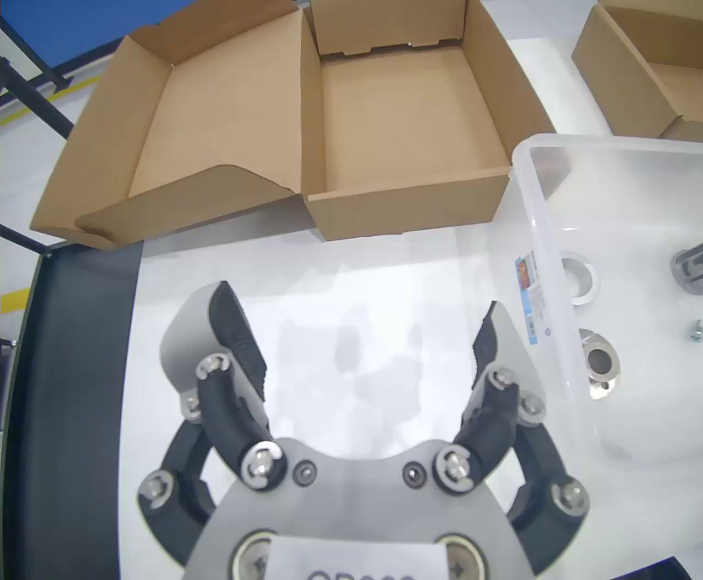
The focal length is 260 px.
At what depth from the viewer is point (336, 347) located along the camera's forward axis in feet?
0.751

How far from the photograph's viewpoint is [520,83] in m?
0.238

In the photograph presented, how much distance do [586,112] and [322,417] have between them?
0.454 metres

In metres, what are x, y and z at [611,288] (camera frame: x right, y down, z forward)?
(0.238, -0.003, 0.224)

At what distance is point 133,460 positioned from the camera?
0.210 m

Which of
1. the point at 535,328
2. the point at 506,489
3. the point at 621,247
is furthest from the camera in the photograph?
the point at 621,247

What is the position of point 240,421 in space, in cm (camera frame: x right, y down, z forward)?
(-3.1, 3.7, 7.4)

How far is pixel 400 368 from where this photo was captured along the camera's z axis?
218mm

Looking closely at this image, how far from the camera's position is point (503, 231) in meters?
0.212

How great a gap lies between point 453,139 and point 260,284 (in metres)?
0.266

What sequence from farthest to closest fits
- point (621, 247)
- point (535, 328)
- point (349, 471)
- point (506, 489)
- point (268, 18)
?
1. point (268, 18)
2. point (621, 247)
3. point (506, 489)
4. point (535, 328)
5. point (349, 471)

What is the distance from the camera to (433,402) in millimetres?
208

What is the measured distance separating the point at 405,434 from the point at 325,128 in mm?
342

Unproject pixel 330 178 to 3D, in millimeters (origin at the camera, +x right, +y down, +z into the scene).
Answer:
(-20, -126, 291)

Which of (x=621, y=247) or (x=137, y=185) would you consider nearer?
(x=621, y=247)

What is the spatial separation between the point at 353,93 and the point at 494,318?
1.171ft

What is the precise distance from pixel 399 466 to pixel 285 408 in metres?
0.177

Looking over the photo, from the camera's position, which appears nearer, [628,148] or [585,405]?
[585,405]

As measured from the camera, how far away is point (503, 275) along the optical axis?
0.214 m

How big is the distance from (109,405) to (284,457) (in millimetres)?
345

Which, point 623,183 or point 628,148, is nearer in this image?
point 628,148

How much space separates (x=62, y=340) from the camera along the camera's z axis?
1.069ft

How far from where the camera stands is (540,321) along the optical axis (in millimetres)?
154
